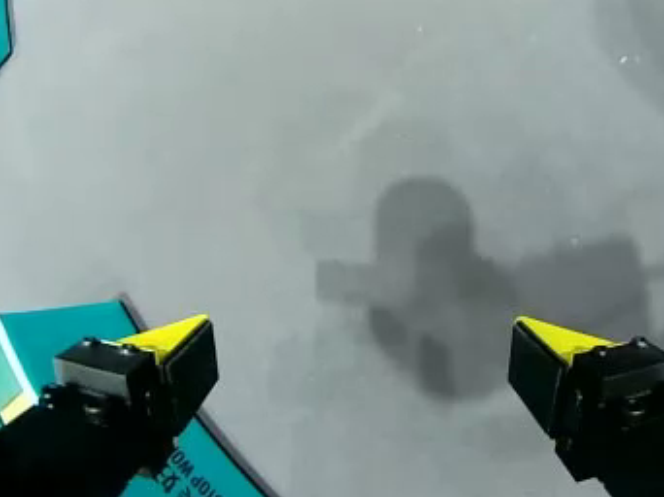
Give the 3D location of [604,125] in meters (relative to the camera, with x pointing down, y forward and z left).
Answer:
(-0.095, 0.273, -0.224)

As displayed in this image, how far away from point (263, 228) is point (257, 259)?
0.02 metres

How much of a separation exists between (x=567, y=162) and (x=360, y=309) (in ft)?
0.65

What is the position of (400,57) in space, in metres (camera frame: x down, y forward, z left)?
(-0.151, 0.298, -0.053)

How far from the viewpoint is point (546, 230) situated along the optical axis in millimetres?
282

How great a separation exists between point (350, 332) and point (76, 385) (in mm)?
242

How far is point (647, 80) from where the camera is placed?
26.5 centimetres

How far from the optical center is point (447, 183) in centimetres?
29.3

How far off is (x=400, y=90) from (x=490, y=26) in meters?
0.10

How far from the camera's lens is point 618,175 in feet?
0.89

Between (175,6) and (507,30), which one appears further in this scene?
(175,6)

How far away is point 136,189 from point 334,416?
247 mm

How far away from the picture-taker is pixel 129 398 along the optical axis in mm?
70

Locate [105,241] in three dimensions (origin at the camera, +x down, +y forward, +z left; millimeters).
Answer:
(2, 332, 204)

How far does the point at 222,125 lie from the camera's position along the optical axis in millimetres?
317

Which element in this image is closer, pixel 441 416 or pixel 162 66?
pixel 441 416

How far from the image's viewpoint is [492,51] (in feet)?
0.94

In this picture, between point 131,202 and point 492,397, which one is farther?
point 131,202

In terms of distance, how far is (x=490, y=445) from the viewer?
0.942 ft

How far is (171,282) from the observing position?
32.2cm

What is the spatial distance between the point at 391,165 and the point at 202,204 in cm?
15.2
